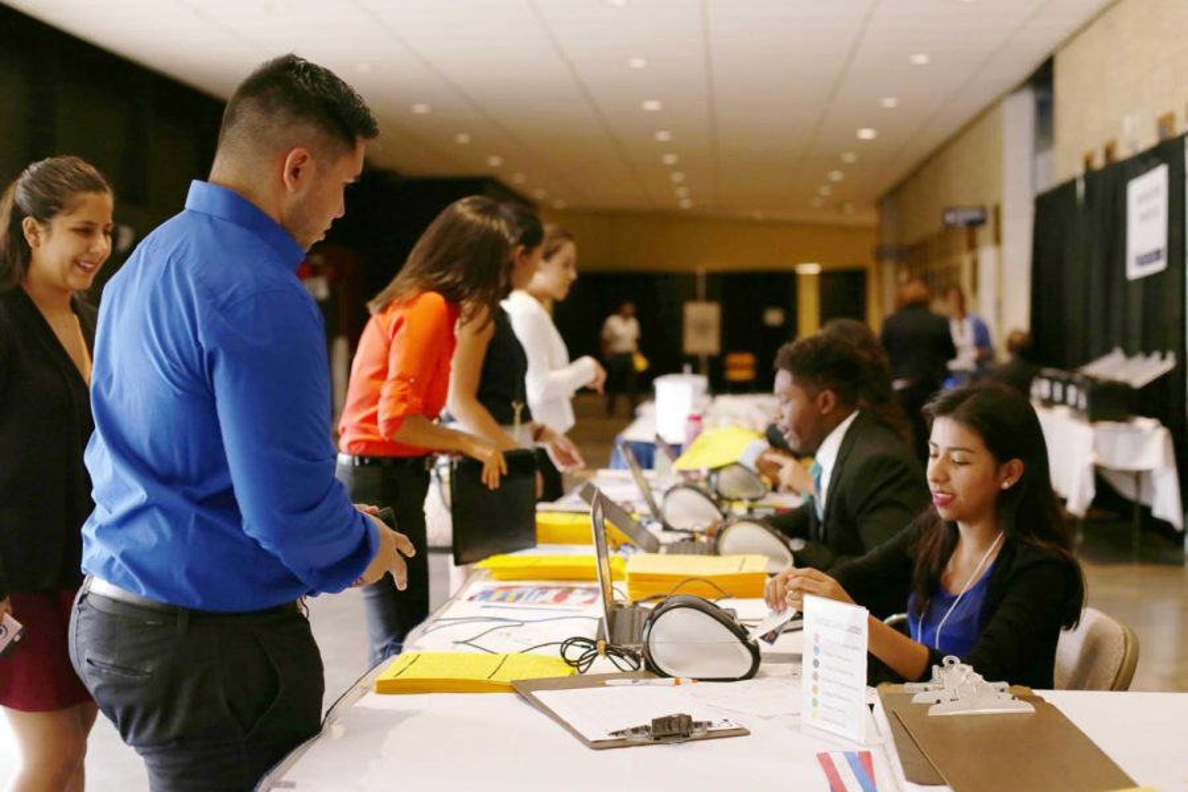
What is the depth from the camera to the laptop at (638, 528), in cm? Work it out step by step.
Edge pixels: (580, 487), (712, 554)
Real span across the line of sight ≈ 36.6 cm
Apparent span = √((712 − 580)² + (554 − 487)²) = 148 px
Focal length ≈ 1270 px
Depth = focal length × real span / apparent span = 1270 × 36.6 / 148 = 314.1 cm
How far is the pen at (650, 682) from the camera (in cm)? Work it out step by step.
Edge pixels: (604, 682), (696, 682)
Real span across the line of sight ≈ 14.6 cm
Apparent span = 696 − 604 = 92 px
Depth = focal length × real span / apparent span = 1270 × 14.6 / 92 = 201.5 cm
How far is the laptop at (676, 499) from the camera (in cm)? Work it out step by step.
Edge pixels: (619, 450), (722, 514)
Real span across the line of sight ≈ 34.6 cm
Apparent span = √((722 − 619)² + (514 − 450)²) = 121 px
Depth = focal length × real span / apparent span = 1270 × 34.6 / 121 = 363.2 cm
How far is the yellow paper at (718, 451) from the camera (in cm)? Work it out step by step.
Edge pixels: (676, 459), (762, 438)
Real span across the line of sight ≈ 30.0 cm
Apparent span = √((762 − 676)² + (459 − 438)²) = 89 px
Depth = focal length × real span / apparent span = 1270 × 30.0 / 89 = 428.1 cm
